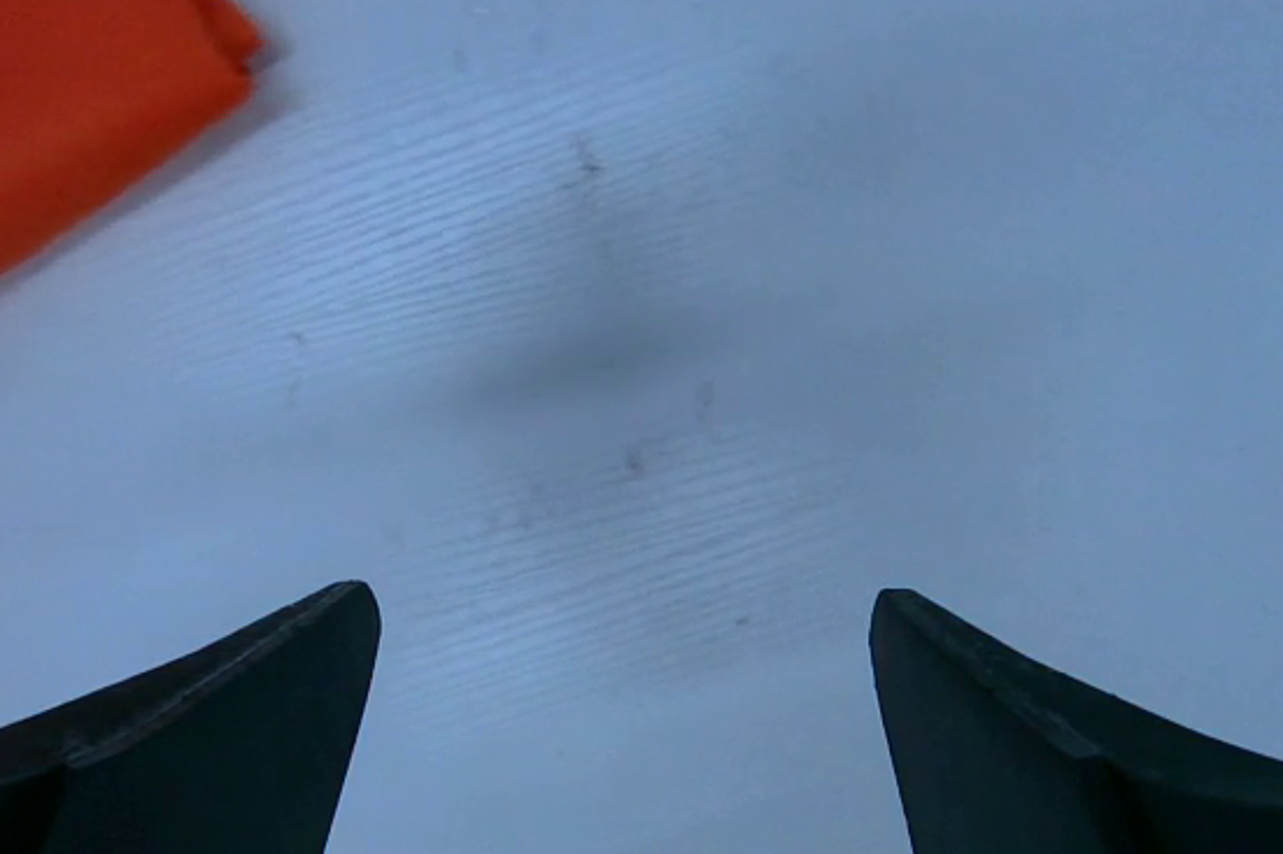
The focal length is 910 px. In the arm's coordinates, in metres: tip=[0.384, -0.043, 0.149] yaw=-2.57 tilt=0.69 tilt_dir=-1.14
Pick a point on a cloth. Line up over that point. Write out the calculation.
Cloth: at (84, 50)
Going straight down, the gripper lands at: (590, 471)
Offset right in the picture ≈ -0.120 m
Offset up in the picture ≈ 0.108 m
Picture right, in the arm's axes = (cos(yaw), sin(yaw)) = (cos(-2.57), sin(-2.57)) = (-0.841, -0.541)
Picture up, in the arm's axes = (-sin(yaw), cos(yaw)) = (0.541, -0.841)
Move = offset right · picture right + offset up · picture up = -0.120 · (-0.841, -0.541) + 0.108 · (0.541, -0.841) = (0.159, -0.026) m
Target = tip + move = (0.384, -0.043) + (0.159, -0.026) = (0.543, -0.069) m
Distance to move = √(0.159² + (-0.026)²) = 0.161 m
Lined up before the move (within 0.02 m)? 0.161 ≥ 0.02, so no
